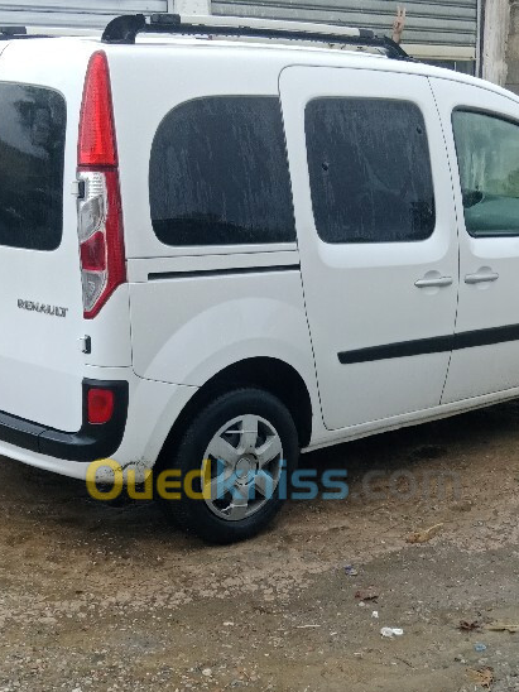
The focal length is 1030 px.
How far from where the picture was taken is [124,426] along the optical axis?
390 cm

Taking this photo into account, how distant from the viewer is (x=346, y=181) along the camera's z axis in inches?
181

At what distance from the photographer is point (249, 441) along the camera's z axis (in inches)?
172

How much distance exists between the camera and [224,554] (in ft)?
14.3

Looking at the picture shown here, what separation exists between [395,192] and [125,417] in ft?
5.62

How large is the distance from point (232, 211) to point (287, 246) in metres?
0.30

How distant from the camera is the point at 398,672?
3.40 m

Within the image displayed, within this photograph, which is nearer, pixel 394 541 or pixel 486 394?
pixel 394 541

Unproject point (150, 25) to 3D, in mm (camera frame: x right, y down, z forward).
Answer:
(-430, -1255, 4299)

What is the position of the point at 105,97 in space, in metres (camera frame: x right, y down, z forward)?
(-0.54, -0.87, 3.80)

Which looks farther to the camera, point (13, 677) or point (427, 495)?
point (427, 495)

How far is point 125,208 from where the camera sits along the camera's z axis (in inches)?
150

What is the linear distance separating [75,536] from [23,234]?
136 cm

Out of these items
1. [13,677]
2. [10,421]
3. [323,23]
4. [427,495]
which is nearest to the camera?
[13,677]

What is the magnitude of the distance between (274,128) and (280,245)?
47 centimetres

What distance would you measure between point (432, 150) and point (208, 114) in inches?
50.5

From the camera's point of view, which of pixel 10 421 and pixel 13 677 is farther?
pixel 10 421

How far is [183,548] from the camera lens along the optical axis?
4.42 metres

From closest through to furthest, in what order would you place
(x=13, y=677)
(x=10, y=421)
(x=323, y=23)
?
(x=13, y=677) < (x=10, y=421) < (x=323, y=23)

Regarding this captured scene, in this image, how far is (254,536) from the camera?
4535 mm

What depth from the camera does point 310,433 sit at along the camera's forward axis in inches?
184

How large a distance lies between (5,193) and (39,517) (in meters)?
1.50

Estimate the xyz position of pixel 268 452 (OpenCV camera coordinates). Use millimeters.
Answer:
(38, 464, 4454)
